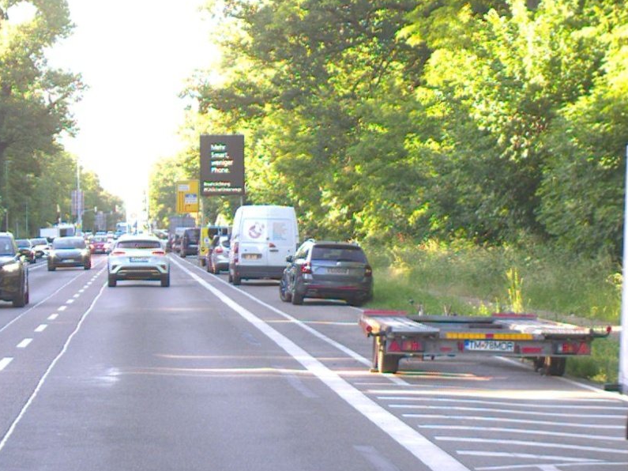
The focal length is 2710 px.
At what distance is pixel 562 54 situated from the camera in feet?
216

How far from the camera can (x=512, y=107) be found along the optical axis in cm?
6533

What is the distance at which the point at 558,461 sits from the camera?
743 inches

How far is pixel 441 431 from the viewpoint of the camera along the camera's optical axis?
841 inches

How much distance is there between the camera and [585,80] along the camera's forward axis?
65.8m

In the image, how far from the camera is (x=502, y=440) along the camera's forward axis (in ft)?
67.1

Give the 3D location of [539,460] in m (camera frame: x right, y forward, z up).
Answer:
(1.57, 18.90, -1.55)

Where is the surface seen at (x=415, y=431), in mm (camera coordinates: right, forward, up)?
(808, 21494, -1535)

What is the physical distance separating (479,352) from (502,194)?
52056mm

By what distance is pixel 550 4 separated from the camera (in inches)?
2949

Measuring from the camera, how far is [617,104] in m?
54.3

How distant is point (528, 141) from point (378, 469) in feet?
160

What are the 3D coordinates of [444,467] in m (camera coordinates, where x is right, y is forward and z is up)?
(0.87, 18.16, -1.54)

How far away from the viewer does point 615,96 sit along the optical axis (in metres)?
56.0
